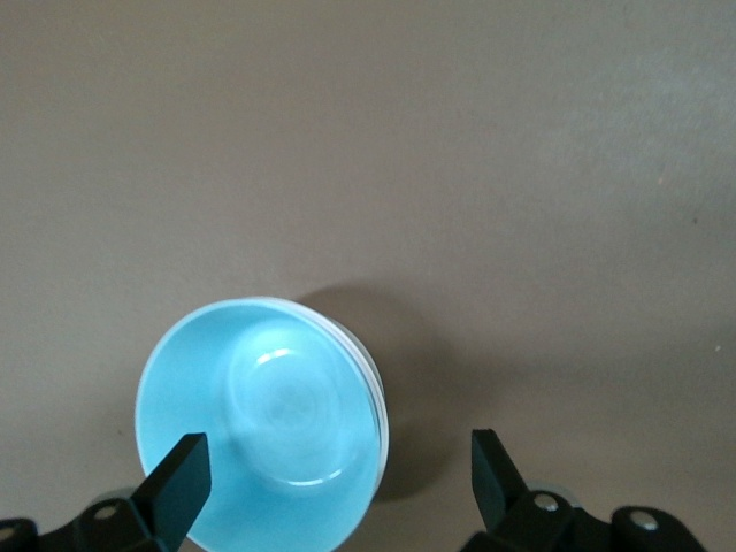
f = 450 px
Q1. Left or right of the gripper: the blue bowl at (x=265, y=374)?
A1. Left

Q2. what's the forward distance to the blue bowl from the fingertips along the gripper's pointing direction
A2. 7.3 centimetres

